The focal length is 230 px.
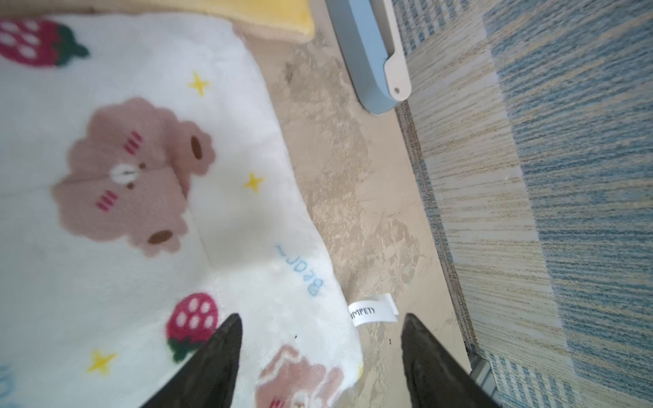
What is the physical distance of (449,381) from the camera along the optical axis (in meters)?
0.064

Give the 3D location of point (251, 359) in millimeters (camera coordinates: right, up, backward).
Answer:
(-47, -97, -152)

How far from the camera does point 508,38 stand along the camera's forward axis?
235 mm

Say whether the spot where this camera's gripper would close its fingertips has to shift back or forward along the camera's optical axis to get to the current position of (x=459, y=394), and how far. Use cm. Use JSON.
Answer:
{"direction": "back", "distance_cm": 3.5}

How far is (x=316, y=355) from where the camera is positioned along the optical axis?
17.2 cm

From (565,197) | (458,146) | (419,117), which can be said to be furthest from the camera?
(419,117)

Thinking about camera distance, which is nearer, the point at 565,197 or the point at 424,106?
the point at 565,197

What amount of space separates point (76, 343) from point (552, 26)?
0.403 meters

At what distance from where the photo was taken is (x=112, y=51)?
124mm

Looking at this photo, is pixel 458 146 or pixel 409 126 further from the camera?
pixel 409 126

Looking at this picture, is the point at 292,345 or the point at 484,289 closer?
the point at 292,345

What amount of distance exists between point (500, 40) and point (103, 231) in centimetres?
36.7

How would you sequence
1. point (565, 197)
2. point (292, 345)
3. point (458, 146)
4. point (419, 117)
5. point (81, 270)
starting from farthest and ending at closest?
point (419, 117) → point (458, 146) → point (565, 197) → point (292, 345) → point (81, 270)

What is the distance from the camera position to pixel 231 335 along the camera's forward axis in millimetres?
83

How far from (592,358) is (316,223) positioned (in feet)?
1.103

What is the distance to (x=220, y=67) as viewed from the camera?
0.153 metres

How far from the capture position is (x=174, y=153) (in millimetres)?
140

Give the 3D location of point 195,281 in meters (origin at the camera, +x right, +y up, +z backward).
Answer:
(-0.078, -0.045, -0.140)

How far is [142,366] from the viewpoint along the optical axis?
123 mm

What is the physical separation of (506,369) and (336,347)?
1.068 feet

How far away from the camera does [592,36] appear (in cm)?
19.2

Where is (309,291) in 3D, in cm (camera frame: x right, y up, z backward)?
(-1.0, -6.2, -17.2)

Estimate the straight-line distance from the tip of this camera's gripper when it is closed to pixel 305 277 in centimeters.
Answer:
7.7

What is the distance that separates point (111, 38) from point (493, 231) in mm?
395

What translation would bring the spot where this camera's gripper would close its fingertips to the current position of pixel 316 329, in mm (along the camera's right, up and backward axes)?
(-6, -39, -77)

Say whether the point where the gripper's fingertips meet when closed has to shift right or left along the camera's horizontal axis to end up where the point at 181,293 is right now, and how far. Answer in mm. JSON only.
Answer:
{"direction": "left", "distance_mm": 85}

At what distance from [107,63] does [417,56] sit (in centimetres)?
33.1
